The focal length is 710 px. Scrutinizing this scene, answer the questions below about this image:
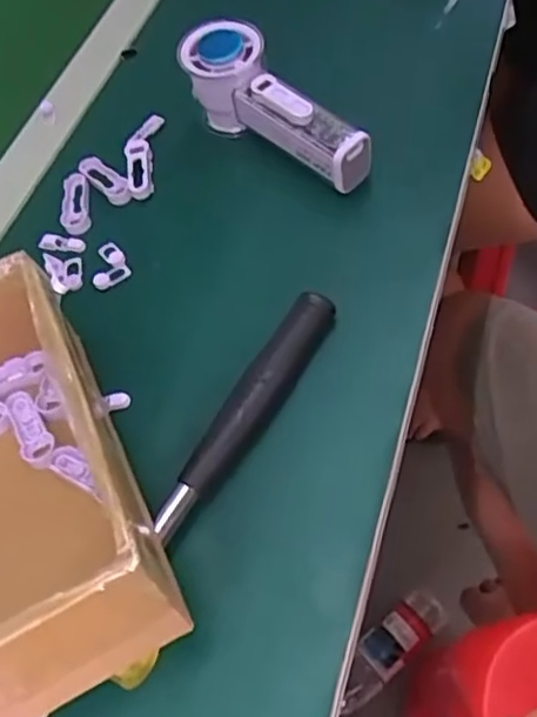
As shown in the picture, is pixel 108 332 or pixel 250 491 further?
pixel 108 332

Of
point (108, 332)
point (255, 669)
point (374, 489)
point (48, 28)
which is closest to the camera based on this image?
point (255, 669)

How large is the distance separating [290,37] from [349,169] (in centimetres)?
35.3

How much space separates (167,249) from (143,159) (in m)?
0.076

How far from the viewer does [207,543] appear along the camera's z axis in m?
0.363

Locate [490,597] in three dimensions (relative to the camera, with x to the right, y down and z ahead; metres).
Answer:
(0.261, 0.280, 0.836)

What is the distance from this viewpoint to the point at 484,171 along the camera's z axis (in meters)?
0.475

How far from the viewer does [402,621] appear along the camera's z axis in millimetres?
936

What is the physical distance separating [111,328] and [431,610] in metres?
0.700

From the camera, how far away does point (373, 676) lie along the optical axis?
0.928 meters

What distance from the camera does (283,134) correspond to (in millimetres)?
450

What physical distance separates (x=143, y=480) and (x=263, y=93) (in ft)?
0.837

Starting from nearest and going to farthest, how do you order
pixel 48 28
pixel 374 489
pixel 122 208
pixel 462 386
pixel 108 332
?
pixel 374 489
pixel 108 332
pixel 122 208
pixel 462 386
pixel 48 28

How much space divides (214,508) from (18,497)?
101 millimetres

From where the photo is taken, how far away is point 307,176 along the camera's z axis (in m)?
0.475

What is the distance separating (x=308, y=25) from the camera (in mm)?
693

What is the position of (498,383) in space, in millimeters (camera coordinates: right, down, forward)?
(177, 19, 538)

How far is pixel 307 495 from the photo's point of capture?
1.240 feet

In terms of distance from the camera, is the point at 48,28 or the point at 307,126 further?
the point at 48,28

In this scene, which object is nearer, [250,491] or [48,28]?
[250,491]

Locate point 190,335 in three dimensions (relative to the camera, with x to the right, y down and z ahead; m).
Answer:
(-0.047, -0.014, 0.438)

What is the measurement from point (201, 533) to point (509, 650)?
308 mm

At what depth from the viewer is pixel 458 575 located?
96.3cm
